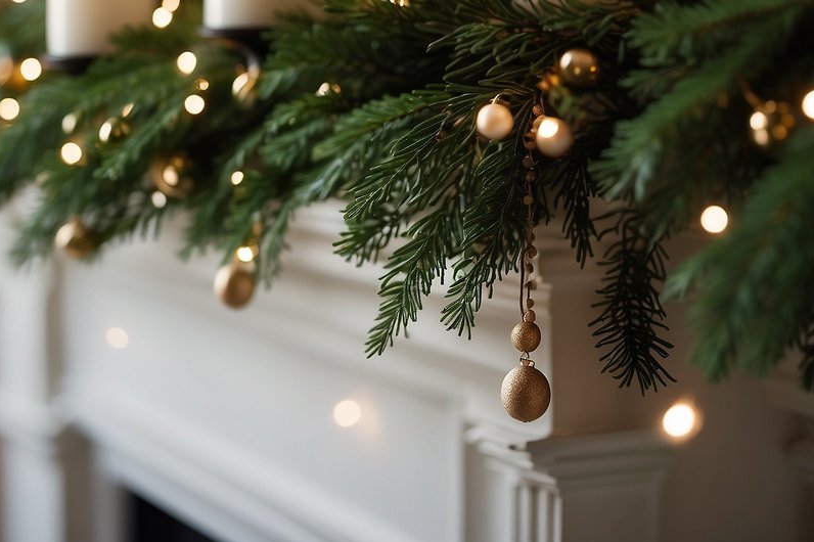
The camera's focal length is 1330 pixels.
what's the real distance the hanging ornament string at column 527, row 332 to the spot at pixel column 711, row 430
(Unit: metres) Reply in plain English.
A straight line from the hanging ornament string at column 527, row 332 to the spot at pixel column 711, row 430 would be 0.167 metres long.
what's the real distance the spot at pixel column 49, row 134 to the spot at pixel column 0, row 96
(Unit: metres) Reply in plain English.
A straight line from the spot at pixel column 49, row 134 to the spot at pixel column 0, row 96 would be 0.120 metres long.
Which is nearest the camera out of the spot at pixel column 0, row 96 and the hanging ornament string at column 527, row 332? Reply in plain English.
Of the spot at pixel column 0, row 96 and the hanging ornament string at column 527, row 332, the one in front from the camera's view is the hanging ornament string at column 527, row 332.
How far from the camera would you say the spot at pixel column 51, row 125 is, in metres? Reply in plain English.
The z-distance from the camera to the spot at pixel column 51, row 125 is 0.816 metres.
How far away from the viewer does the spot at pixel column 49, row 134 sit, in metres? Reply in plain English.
From the viewpoint of this photo, the spot at pixel column 49, row 134 is 0.821 metres away.
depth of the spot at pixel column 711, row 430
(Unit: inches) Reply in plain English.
The distance between the lens and the spot at pixel column 711, row 430 is 28.3 inches.
